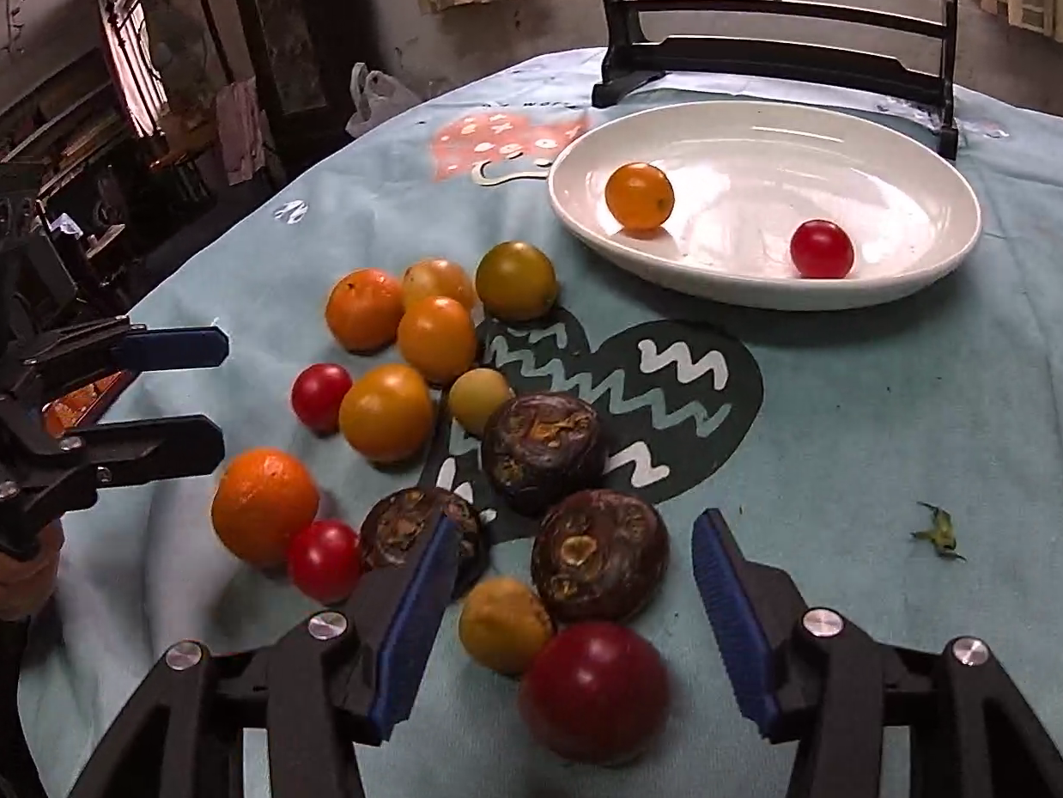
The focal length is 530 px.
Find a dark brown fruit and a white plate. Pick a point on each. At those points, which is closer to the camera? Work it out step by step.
Dark brown fruit: pixel (601, 550), depth ≈ 14.4 cm
White plate: pixel (754, 170), depth ≈ 32.5 cm
Comparison: 14.4 < 32.5
Closer to the camera: dark brown fruit
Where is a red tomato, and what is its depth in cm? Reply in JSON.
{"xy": [319, 391], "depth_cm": 21.6}
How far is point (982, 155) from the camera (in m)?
0.320
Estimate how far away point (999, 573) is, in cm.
12.4
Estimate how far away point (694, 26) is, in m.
0.945
